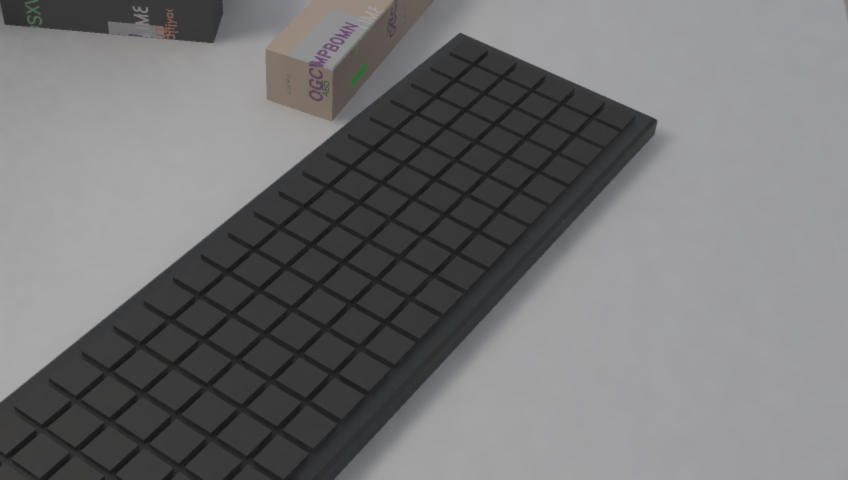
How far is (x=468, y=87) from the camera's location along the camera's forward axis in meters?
0.714

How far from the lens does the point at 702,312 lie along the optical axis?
62.0cm

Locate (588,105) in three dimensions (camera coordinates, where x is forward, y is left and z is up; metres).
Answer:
(0.705, -0.089, 0.073)

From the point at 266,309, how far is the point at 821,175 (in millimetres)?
317

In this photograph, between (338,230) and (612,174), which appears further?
(612,174)

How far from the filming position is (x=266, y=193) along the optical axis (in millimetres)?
641

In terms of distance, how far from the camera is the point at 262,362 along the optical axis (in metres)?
0.558

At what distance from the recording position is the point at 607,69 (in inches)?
29.92

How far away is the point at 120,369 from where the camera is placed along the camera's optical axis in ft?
1.805

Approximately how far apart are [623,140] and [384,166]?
0.131 meters

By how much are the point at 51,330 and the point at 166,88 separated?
0.185m

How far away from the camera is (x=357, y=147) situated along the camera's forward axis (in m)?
0.667

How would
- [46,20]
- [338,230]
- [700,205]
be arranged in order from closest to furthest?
[338,230] < [700,205] < [46,20]

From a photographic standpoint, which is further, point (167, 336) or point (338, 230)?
point (338, 230)

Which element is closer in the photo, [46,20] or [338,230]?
[338,230]

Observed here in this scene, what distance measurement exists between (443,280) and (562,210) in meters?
0.081

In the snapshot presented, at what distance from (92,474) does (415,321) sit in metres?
0.155

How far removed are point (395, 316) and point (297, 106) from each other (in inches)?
6.85

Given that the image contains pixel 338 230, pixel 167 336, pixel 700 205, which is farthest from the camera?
pixel 700 205

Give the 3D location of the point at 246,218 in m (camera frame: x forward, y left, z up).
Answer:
(0.623, 0.085, 0.010)

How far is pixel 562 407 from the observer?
57.2 cm

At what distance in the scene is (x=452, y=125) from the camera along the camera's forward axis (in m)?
0.685

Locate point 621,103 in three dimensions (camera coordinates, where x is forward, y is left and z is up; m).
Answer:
(0.737, -0.112, 0.078)
